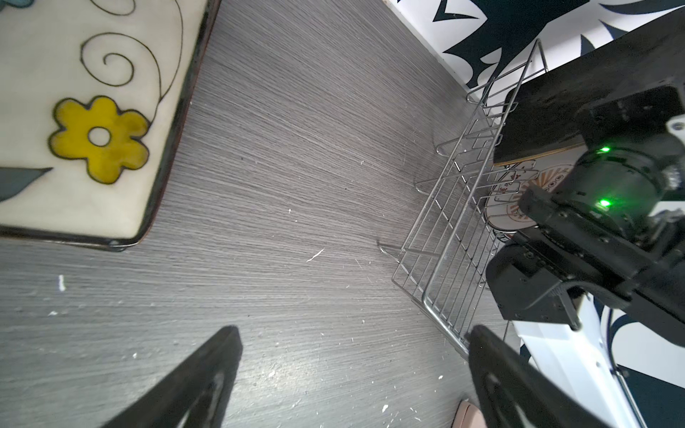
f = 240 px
Relative to where the gripper currently aims, the cream square plate located at (93, 111) lies 16.1 centimetres to the left and 7.0 centimetres up.
The cream square plate located at (93, 111) is at a depth of 15.1 centimetres.
